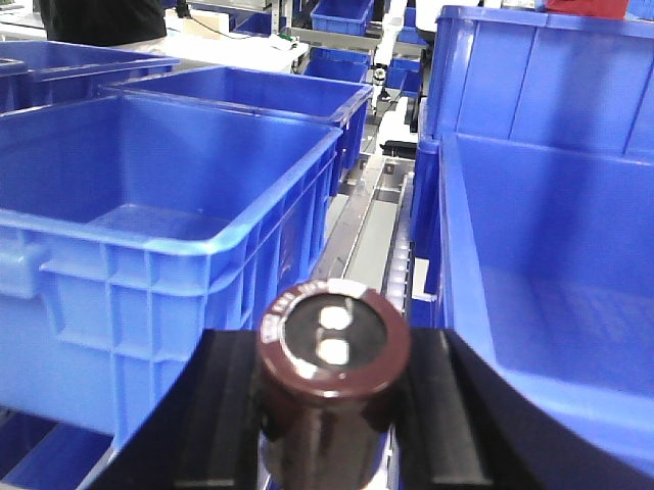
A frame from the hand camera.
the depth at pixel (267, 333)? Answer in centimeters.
About 9.8 cm.

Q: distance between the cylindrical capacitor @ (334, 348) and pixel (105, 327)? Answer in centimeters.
Estimated: 25.5 cm.

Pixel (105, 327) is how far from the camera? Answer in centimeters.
About 31.2 cm.

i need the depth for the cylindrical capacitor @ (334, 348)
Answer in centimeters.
9.7 cm, roughly.

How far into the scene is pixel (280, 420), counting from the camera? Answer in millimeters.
It's about 96 mm away.

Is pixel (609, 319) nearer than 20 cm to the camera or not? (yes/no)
no

